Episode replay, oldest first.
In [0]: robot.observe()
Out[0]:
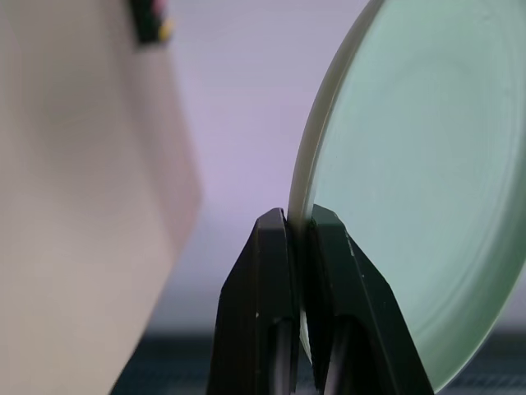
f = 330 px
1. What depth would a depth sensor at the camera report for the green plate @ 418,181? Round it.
14 cm
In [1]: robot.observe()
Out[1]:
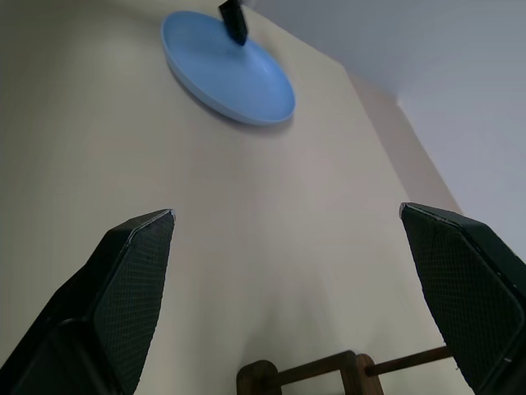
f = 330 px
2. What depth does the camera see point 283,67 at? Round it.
55 cm
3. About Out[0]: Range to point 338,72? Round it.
8 cm
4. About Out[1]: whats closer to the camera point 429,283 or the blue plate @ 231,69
point 429,283
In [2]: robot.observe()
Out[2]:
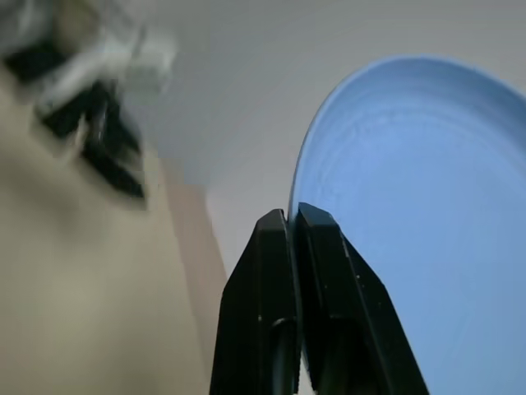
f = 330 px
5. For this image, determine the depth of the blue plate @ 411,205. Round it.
13 cm
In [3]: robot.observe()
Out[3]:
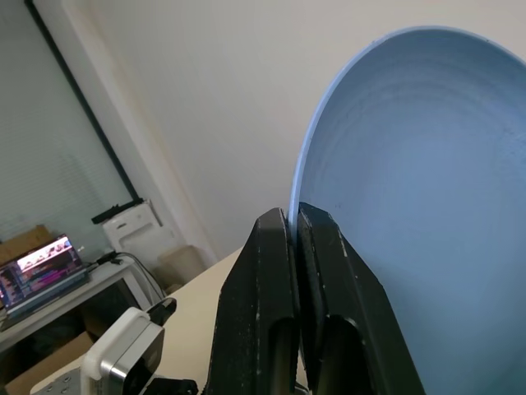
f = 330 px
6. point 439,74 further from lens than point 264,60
no
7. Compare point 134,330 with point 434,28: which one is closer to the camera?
point 434,28
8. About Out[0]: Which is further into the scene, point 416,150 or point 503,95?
point 503,95
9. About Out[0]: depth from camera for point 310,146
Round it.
8 cm
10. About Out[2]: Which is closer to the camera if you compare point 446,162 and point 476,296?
point 476,296
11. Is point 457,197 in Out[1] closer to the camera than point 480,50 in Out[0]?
no
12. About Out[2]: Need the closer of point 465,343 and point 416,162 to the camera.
point 465,343
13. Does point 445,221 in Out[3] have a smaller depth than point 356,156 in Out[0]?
no
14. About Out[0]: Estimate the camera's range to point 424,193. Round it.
14 cm
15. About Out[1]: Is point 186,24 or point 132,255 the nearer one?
point 132,255
